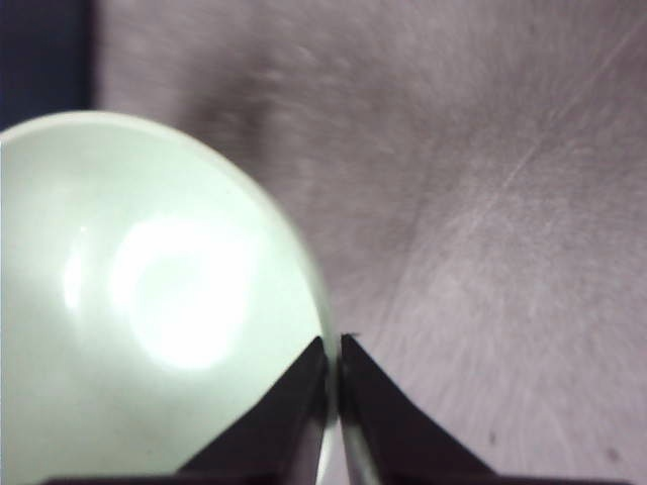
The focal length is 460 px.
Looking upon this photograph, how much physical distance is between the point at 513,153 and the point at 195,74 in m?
0.15

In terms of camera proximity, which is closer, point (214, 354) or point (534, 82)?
point (214, 354)

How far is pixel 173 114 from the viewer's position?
221 mm

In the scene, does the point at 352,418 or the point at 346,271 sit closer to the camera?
the point at 352,418

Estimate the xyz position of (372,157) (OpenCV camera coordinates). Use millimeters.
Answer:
(18, -38, 209)

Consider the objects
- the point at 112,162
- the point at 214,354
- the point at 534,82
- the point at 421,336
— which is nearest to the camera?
the point at 112,162

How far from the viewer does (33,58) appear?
224 millimetres

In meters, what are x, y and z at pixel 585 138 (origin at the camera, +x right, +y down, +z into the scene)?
(0.107, -0.043, 0.194)

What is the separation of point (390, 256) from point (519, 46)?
10.4 cm

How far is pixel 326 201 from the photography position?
0.21 metres

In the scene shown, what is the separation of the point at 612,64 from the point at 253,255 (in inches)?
6.53

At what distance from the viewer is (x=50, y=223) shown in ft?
0.49

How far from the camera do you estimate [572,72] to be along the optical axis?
0.19 m

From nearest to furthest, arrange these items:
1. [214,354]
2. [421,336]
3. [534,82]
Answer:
[214,354] → [534,82] → [421,336]

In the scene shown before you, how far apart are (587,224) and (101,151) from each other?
0.19m

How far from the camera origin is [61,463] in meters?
0.14

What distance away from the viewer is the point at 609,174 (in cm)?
19.4

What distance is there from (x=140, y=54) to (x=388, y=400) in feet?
0.67

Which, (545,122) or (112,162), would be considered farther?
(545,122)

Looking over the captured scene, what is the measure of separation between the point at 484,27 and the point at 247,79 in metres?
0.11

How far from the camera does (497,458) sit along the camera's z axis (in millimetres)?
215

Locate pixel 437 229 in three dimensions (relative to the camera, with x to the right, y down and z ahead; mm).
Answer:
(48, -5, 208)

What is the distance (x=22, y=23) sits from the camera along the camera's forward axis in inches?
8.78
